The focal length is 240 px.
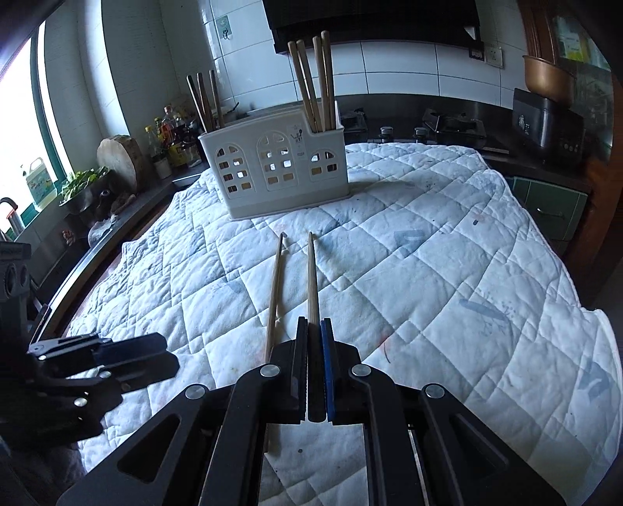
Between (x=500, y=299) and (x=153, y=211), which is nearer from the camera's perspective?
(x=500, y=299)

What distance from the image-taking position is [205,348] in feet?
0.659

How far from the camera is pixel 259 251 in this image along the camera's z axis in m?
0.292

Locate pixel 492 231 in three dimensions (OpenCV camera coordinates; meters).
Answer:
(0.235, -0.044, 0.242)

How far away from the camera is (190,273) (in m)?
0.287

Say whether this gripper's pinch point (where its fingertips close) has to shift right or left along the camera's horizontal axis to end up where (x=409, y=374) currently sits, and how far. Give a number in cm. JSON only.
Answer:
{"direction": "right", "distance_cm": 7.2}

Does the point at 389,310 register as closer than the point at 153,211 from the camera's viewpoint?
Yes

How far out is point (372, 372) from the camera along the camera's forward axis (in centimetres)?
8.1

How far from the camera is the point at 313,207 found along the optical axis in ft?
1.151

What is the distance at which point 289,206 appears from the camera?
0.350m

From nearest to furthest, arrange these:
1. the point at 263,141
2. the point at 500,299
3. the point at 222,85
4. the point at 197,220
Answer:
the point at 500,299
the point at 263,141
the point at 197,220
the point at 222,85

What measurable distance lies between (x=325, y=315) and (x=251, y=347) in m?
0.071

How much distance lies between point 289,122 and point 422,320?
0.270 metres

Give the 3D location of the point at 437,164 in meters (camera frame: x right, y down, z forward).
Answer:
(0.257, -0.204, 0.404)

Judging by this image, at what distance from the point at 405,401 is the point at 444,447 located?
0.028 m

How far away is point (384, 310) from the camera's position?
0.201 meters

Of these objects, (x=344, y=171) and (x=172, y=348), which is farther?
(x=344, y=171)

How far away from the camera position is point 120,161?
0.665 metres

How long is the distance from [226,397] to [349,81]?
1176 mm

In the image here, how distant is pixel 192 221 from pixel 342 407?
0.427m

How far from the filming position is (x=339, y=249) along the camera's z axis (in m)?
0.270

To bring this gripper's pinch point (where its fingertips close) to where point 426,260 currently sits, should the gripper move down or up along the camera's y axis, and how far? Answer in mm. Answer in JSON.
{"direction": "up", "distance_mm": 42}

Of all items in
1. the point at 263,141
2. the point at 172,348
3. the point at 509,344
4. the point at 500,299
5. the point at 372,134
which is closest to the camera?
the point at 509,344

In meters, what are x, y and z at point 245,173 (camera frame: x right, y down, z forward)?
(-0.092, -0.129, 0.311)

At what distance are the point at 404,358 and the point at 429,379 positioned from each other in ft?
0.088

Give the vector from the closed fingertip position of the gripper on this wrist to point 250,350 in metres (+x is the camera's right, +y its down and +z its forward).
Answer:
(-0.052, 0.037, 0.062)

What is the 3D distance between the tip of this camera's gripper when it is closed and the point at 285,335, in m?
0.078
